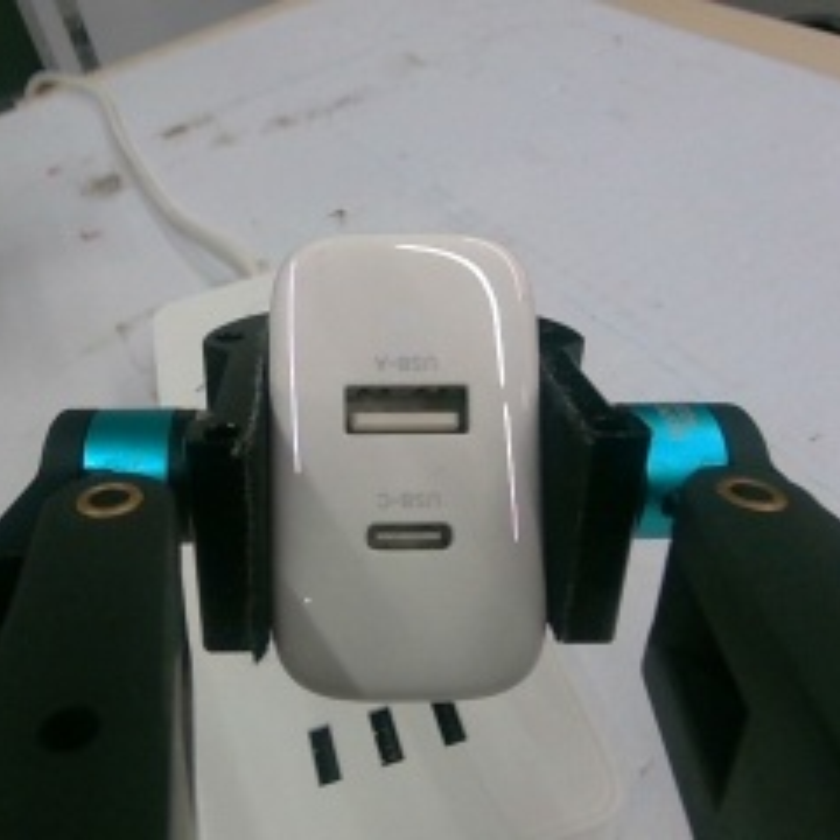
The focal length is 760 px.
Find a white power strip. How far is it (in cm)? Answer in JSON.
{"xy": [512, 782], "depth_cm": 15.5}
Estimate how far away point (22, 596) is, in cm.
6.2
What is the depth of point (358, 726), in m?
0.17
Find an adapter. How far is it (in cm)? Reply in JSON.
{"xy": [411, 607], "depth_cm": 9.5}
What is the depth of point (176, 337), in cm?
28.1
